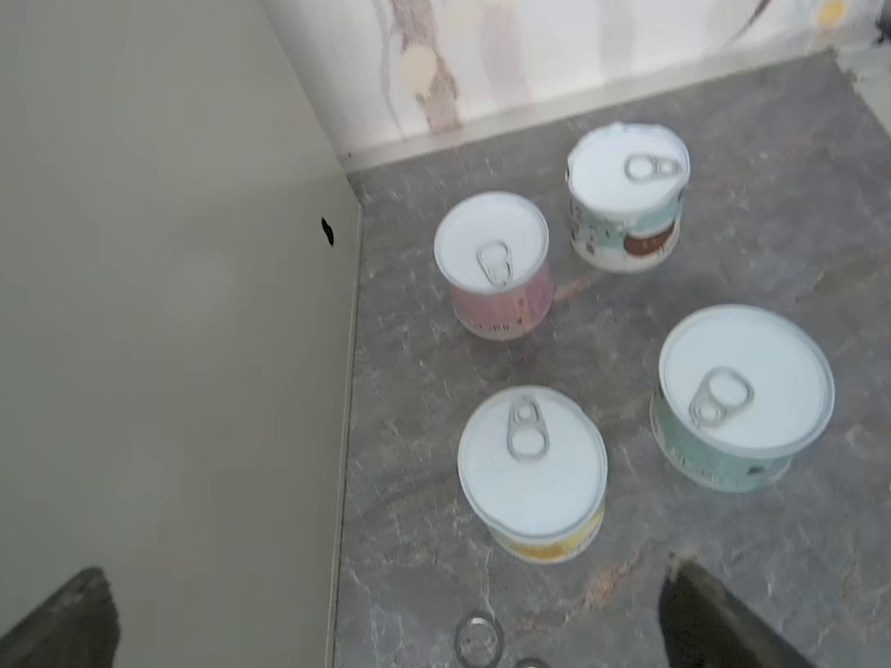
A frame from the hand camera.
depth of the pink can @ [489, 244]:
36.7 centimeters
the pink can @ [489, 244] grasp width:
6.6 centimeters
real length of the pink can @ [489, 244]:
9.6 centimeters
